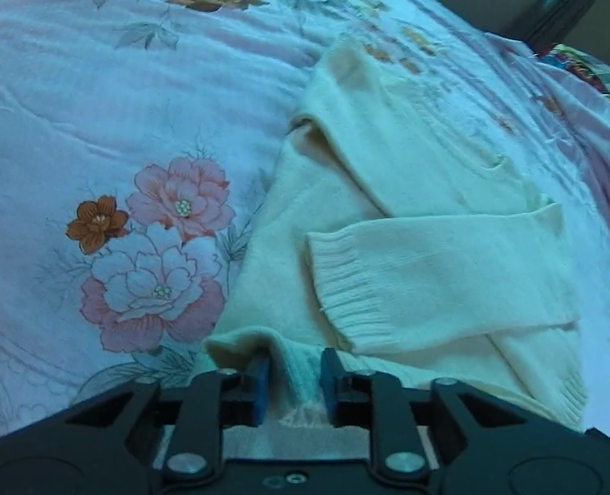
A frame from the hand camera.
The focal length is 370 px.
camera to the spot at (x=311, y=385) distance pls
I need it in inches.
The camera is 5.6 in from the spot at (x=311, y=385).

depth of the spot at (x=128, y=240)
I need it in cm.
Estimated at 17.0 cm.

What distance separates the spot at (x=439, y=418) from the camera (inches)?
I'd say 3.3 in.

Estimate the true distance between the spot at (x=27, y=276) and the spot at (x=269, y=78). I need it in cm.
About 24.0 cm.

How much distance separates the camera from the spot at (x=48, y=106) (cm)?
The depth is 18.6 cm.

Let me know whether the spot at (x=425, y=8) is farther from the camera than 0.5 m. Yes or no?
Yes.

